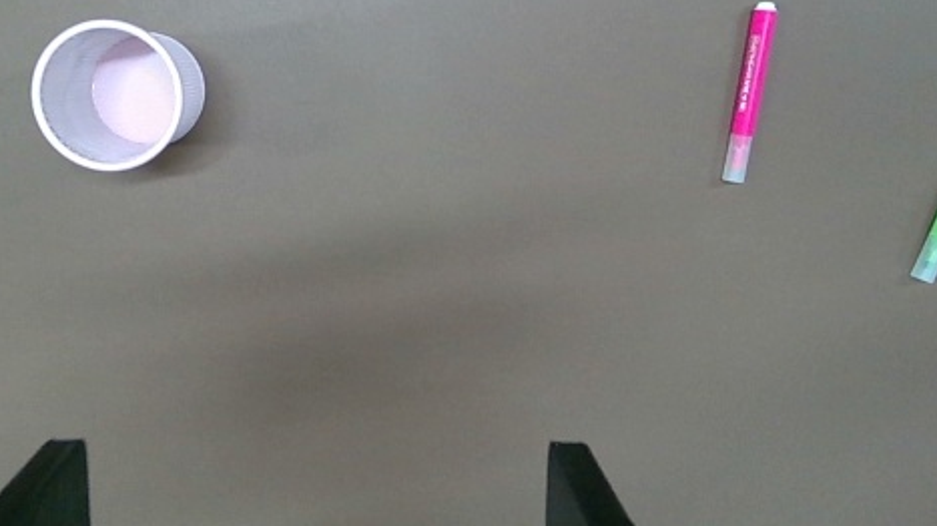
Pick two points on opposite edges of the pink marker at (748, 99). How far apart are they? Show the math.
True size ≈ 12.9 cm
Opposite edges: (732, 181), (767, 3)
Apparent size = √((767 − 732)² + (181 − 3)²) = 181 px
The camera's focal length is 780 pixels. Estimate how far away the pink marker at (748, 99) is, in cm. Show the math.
Distance = focal length × true size ÷ apparent size = 780 × 12.9 ÷ 181 = 55.6 cm
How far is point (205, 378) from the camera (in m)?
0.587
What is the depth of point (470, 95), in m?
0.562
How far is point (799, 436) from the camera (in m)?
0.605
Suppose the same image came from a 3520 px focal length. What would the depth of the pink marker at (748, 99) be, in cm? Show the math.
Distance = focal length × true size ÷ apparent size = 3520 × 12.9 ÷ 181 = 250.9 cm
